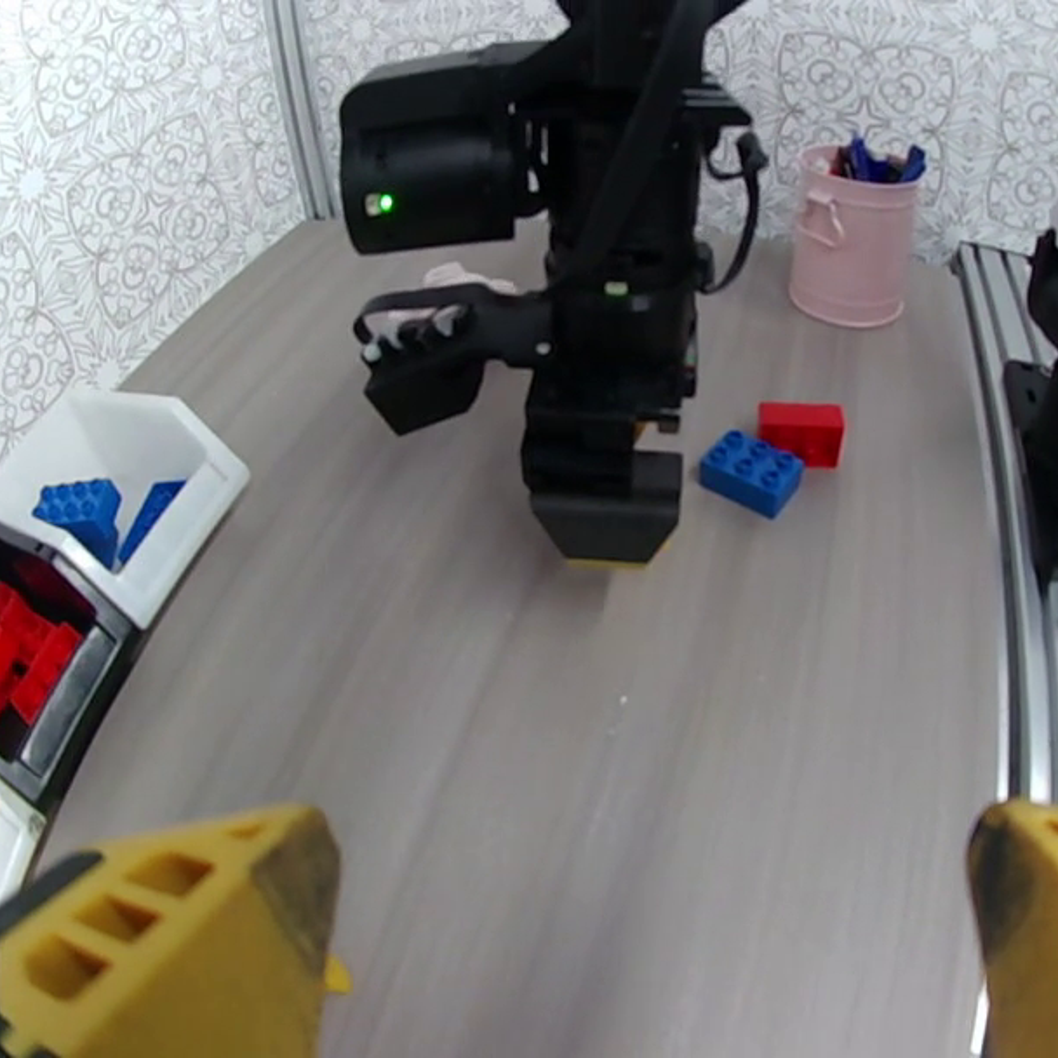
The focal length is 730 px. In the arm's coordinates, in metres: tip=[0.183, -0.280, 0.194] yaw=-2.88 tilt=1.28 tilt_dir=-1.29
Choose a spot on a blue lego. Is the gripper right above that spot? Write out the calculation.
Blue lego: pixel (84, 508)
Spot straight below the gripper: (666, 1001)
Offset right in the image ≈ -0.326 m
Offset up in the image ≈ 0.200 m
Image right, in the arm's axes = (cos(yaw), sin(yaw)) = (cos(-2.88), sin(-2.88)) = (-0.966, -0.259)
Image up, in the arm's axes = (-sin(yaw), cos(yaw)) = (0.259, -0.966)
Move = offset right * image right + offset up * image up = -0.326 * (-0.966, -0.259) + 0.200 * (0.259, -0.966) = (0.367, -0.109) m
New position = tip + move = (0.183, -0.280) + (0.367, -0.109) = (0.550, -0.389) m
Distance to move = sqrt(0.367^2 + (-0.109)^2) = 0.383 m
Lined up (within 0.02 m)? 0.383 >= 0.02, so no
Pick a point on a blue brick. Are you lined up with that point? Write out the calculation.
Blue brick: pixel (756, 475)
Spot straight below the gripper: (666, 1001)
Offset right in the image ≈ 0.054 m
Offset up in the image ≈ 0.253 m
Image right, in the arm's axes = (cos(yaw), sin(yaw)) = (cos(-2.88), sin(-2.88)) = (-0.966, -0.259)
Image up, in the arm's axes = (-sin(yaw), cos(yaw)) = (0.259, -0.966)
Move = offset right * image right + offset up * image up = 0.054 * (-0.966, -0.259) + 0.253 * (0.259, -0.966) = (0.013, -0.258) m
New position = tip + move = (0.183, -0.280) + (0.013, -0.258) = (0.196, -0.538) m
Distance to move = sqrt(0.013^2 + (-0.258)^2) = 0.258 m
Lined up (within 0.02 m)? 0.258 >= 0.02, so no
